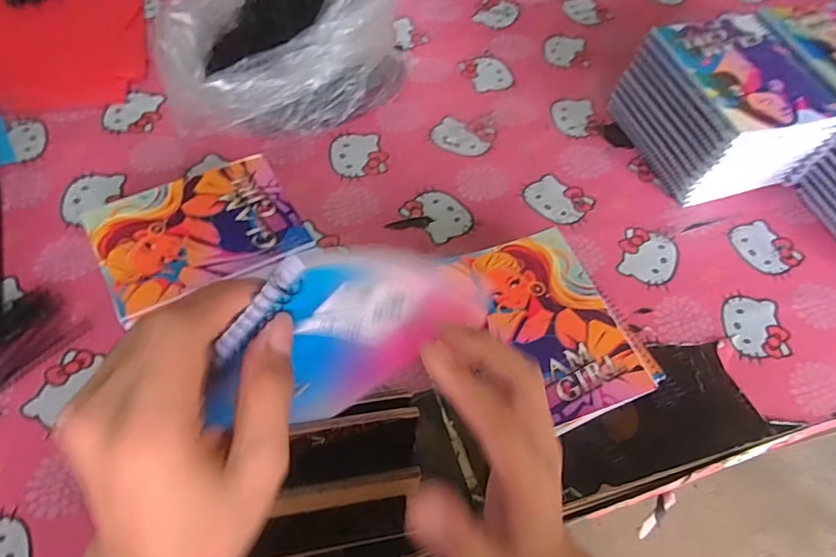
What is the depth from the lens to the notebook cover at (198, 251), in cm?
52.5
